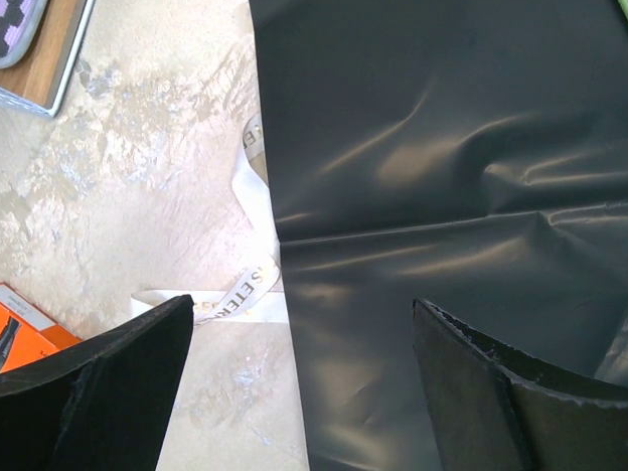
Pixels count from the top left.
[INFO] pixel (467, 149) camera distance: 27 centimeters
[INFO] estimated depth of pixel (194, 463): 34 centimeters
[INFO] pixel (36, 96) ↔ pixel (269, 244) distance: 22 centimeters
[INFO] nearer of pixel (45, 257) and pixel (584, 361): Pixel (584, 361)
[INFO] pixel (163, 151) depth from viewpoint: 31 centimeters
